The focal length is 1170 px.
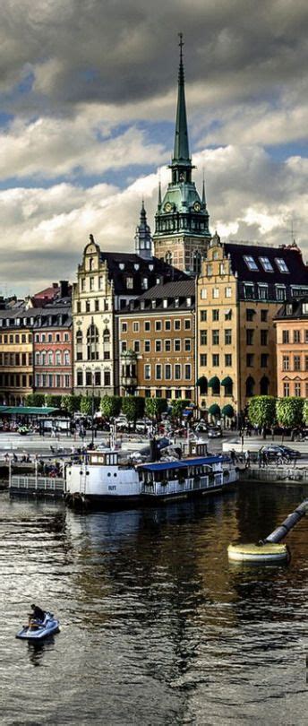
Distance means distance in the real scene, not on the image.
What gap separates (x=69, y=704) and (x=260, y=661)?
29.4 feet

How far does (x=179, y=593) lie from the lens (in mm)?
61625

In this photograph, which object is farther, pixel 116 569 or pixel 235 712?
pixel 116 569

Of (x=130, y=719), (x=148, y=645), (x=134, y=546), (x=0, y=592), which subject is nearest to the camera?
(x=130, y=719)

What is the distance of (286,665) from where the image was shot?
48844 millimetres

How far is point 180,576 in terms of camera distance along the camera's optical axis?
215 ft

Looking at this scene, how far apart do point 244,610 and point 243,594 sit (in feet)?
10.8

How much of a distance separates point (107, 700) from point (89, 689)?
1.38 m

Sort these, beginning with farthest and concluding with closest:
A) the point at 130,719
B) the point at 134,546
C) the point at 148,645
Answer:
the point at 134,546 → the point at 148,645 → the point at 130,719

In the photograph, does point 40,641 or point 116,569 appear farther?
point 116,569

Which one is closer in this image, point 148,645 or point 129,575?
point 148,645

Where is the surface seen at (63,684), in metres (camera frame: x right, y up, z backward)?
(-3.65, -12.90, -47.06)

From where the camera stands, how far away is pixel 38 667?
4934cm

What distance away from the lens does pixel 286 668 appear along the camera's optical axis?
48.5 meters

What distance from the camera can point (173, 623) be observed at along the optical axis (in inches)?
2201

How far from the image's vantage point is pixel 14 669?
161ft

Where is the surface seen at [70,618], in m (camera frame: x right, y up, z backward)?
(-4.07, -12.41, -56.88)

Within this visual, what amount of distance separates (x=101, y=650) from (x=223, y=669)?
19.8ft

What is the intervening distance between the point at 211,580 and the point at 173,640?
11.5 meters

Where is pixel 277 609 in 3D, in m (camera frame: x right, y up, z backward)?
(6.09, -12.15, -57.91)

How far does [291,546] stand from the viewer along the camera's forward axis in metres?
73.3

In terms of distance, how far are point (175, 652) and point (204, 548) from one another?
22599 mm

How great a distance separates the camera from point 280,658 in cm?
4975
